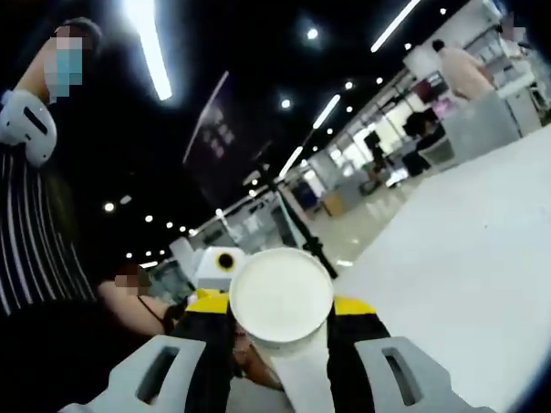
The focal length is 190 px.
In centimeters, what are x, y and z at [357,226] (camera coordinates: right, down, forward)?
(164.8, 40.0, 366.7)

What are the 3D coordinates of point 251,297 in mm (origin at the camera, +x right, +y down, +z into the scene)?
(-12, 44, 86)

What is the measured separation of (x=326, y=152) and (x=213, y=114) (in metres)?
5.165

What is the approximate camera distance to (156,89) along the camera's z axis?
4.151 ft

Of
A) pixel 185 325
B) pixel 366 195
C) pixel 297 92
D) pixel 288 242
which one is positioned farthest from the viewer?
pixel 366 195

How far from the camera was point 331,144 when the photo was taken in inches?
211.08

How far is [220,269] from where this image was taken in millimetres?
242

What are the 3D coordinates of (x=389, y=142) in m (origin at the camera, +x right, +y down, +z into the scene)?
(3.139, -1.799, 4.522)

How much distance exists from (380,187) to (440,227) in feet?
16.713

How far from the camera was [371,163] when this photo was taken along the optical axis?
481.5cm

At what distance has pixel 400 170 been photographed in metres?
4.175

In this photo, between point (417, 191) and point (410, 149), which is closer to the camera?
point (417, 191)

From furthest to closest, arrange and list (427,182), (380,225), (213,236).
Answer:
(213,236)
(380,225)
(427,182)

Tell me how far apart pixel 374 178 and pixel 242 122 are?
498.2cm

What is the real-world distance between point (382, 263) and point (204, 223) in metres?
6.112

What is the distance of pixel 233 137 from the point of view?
2.240 ft

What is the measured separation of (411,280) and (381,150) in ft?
16.230

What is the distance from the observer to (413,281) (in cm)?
36.6

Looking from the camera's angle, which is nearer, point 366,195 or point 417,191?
point 417,191

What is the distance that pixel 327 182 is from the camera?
17.736 feet

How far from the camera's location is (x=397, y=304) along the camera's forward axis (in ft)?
1.115

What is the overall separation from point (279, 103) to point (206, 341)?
3.982m

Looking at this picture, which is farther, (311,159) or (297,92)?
(311,159)
